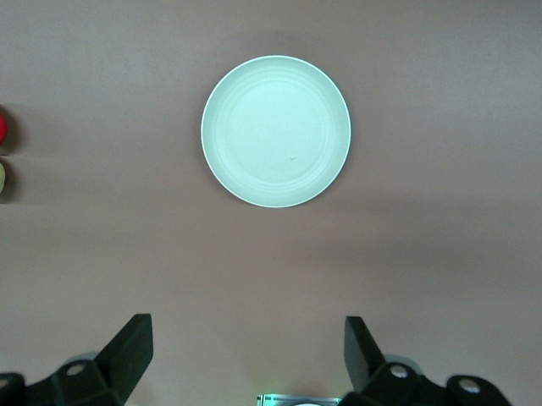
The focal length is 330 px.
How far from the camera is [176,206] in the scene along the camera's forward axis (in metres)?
0.541

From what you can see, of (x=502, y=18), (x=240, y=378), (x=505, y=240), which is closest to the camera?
(x=502, y=18)

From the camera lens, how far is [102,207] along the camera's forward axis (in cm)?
54.3

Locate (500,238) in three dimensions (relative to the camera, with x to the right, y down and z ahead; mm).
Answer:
(380, 58, 542)

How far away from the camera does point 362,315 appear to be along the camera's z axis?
57.4cm

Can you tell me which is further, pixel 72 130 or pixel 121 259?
pixel 121 259

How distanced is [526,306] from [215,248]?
0.550m

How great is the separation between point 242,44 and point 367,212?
0.326 meters

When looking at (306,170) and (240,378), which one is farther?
(240,378)

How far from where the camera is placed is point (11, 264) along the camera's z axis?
56.7cm

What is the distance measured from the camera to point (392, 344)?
586mm

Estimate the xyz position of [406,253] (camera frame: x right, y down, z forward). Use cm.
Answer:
(22.5, 8.3, 55.0)

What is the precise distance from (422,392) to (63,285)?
0.638 metres

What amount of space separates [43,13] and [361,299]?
2.195ft

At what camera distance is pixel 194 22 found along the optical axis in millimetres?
478

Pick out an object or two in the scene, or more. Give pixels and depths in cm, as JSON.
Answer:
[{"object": "green plate", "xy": [276, 131], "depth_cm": 50.8}]

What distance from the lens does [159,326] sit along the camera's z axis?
1.932 feet

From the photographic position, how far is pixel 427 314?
0.573m
